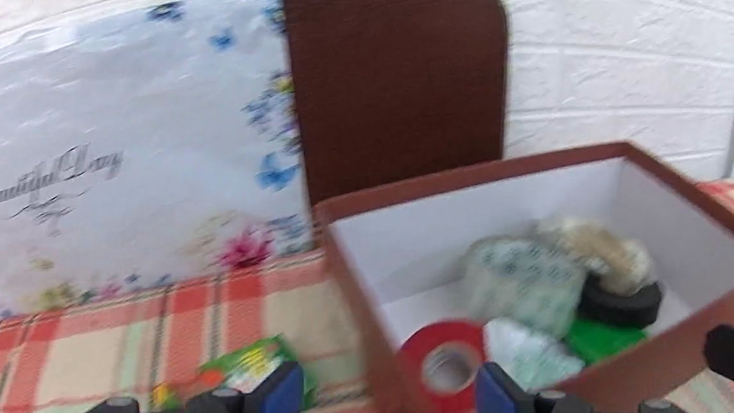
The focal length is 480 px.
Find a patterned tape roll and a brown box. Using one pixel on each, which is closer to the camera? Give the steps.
Patterned tape roll: pixel (523, 277), depth ≈ 31.3 cm
Brown box: pixel (723, 297), depth ≈ 22.4 cm
Comparison: 22.4 < 31.3
Answer: brown box
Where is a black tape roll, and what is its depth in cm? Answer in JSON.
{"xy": [623, 300], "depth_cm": 31.9}
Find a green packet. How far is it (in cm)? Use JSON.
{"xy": [600, 339], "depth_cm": 31.7}
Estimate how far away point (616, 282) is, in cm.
32.0
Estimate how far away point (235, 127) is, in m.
0.37
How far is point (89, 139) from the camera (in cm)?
33.0
